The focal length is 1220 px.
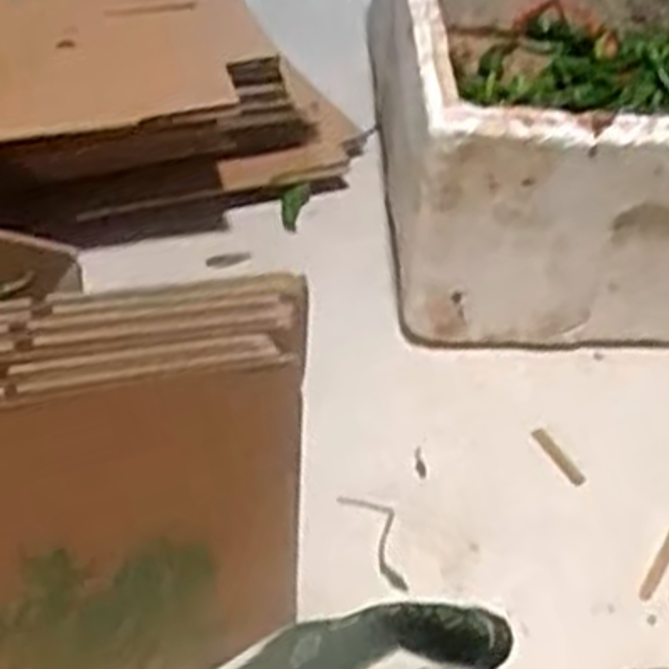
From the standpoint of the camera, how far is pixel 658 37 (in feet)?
4.852

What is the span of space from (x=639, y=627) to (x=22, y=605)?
0.476 m

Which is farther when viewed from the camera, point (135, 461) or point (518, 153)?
point (518, 153)

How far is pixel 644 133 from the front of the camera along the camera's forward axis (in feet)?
3.246

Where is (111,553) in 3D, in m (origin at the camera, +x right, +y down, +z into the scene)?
(-0.123, 0.121, 0.681)

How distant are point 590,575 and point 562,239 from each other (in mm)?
291

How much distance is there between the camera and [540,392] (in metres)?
1.099

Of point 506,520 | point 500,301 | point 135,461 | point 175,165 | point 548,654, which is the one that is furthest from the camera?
point 175,165

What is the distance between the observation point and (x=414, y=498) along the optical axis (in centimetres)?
100.6

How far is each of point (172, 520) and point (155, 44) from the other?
0.603 meters

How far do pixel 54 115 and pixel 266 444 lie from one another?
531mm

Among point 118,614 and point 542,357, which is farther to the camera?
point 542,357

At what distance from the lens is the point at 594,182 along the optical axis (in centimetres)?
101.2

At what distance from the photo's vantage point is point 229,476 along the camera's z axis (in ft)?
2.226

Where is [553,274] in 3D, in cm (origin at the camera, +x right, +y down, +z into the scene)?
(19.7, -5.4, 108.2)

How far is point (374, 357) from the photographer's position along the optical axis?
1137mm

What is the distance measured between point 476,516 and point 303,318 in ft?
1.198

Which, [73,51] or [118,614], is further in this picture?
[73,51]

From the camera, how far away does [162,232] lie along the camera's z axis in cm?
120.0

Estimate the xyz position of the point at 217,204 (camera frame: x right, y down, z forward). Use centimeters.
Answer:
(-11.8, -13.3, 123.9)

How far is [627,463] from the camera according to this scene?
3.413 feet

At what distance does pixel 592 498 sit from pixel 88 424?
52.9 centimetres

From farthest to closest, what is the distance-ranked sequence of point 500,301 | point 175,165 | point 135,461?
point 175,165
point 500,301
point 135,461
